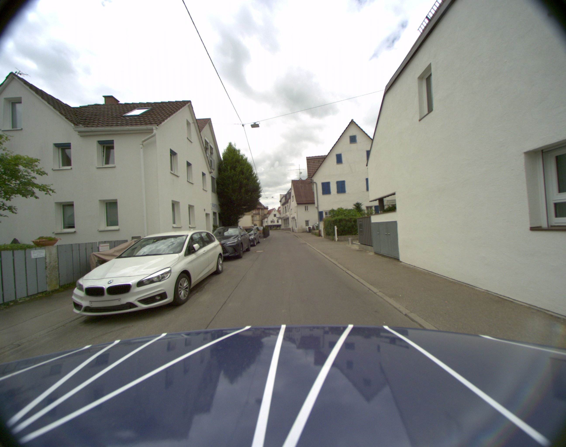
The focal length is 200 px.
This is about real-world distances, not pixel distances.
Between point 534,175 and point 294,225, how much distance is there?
116 ft

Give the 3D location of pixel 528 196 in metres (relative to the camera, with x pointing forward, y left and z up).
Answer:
(2.86, -3.51, 0.42)

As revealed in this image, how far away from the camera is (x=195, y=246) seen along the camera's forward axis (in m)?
6.33

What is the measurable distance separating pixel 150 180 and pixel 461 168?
32.5 ft

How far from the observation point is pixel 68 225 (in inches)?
328

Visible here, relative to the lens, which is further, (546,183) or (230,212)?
(230,212)

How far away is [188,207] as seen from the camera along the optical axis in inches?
441

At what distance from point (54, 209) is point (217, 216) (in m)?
12.3

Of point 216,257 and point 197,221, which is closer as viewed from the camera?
point 216,257

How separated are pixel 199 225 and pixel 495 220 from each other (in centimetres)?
1238

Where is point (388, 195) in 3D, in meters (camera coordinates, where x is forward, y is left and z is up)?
(6.76, -3.56, 1.02)

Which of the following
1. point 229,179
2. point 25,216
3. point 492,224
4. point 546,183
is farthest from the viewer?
point 229,179

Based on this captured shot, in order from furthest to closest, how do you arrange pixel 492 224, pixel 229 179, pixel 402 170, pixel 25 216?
pixel 229 179, pixel 25 216, pixel 402 170, pixel 492 224

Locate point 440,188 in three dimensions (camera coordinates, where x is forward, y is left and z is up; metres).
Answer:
(4.42, -3.49, 0.83)

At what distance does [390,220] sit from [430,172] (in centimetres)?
224

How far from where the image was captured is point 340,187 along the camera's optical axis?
2051cm

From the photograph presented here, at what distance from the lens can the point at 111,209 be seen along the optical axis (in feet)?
27.6

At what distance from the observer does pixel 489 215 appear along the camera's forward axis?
3397mm

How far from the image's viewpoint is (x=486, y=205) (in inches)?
135

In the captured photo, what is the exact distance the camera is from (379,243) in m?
7.58

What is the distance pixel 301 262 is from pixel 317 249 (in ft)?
12.1

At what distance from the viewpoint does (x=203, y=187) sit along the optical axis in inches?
537

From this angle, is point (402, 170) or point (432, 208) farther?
point (402, 170)
